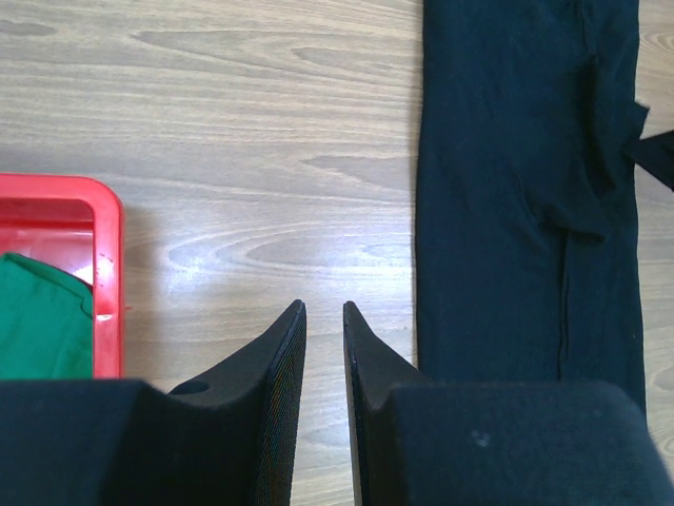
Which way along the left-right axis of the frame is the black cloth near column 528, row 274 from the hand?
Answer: right
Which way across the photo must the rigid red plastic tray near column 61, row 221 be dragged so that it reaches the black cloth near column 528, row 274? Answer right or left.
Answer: right
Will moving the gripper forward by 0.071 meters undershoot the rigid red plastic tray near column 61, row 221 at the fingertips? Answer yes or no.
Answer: yes
